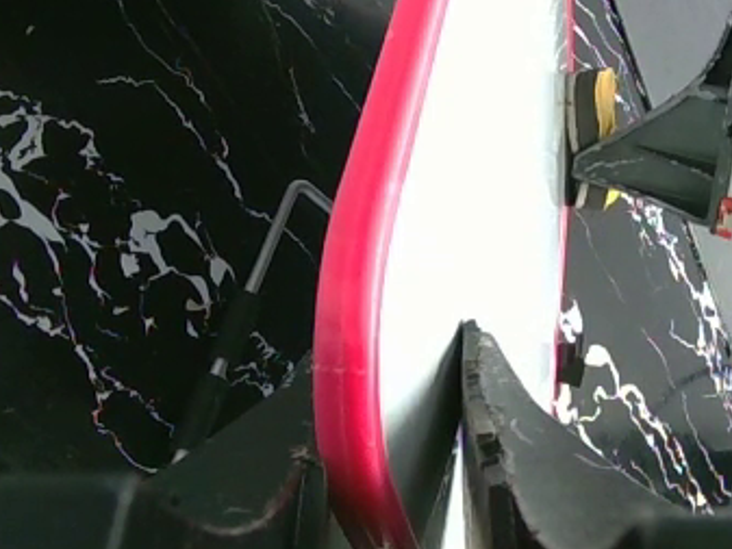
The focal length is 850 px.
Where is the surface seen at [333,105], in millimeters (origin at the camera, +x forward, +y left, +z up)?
(355, 13, 71)

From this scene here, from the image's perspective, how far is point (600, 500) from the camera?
0.249 feet

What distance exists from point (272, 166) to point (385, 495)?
0.794ft

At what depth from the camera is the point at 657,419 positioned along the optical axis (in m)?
0.506

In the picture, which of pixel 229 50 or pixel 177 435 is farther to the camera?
pixel 229 50

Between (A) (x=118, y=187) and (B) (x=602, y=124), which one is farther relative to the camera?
(B) (x=602, y=124)

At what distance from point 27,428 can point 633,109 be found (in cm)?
44.2

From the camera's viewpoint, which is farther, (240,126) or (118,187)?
(240,126)

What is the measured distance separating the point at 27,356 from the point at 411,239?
181 mm

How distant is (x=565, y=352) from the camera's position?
1.419 feet

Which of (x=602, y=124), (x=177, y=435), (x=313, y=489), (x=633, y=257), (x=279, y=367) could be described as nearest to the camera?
(x=313, y=489)

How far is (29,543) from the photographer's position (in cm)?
3.4

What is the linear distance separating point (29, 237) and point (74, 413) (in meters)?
0.054

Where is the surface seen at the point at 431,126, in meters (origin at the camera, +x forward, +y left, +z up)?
(0.108, -0.008, 0.019)

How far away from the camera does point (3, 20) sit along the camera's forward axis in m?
0.261

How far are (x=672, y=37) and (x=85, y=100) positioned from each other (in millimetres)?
476

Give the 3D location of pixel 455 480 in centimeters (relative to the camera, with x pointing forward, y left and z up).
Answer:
(13.5, -1.4, -3.3)

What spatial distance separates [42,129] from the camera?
26.4 cm

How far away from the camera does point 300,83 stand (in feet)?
1.129

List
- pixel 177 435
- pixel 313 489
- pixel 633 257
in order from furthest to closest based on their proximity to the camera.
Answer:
pixel 633 257 → pixel 177 435 → pixel 313 489

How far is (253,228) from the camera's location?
314 millimetres

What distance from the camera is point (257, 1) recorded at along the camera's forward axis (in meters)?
0.336

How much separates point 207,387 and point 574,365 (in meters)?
0.224
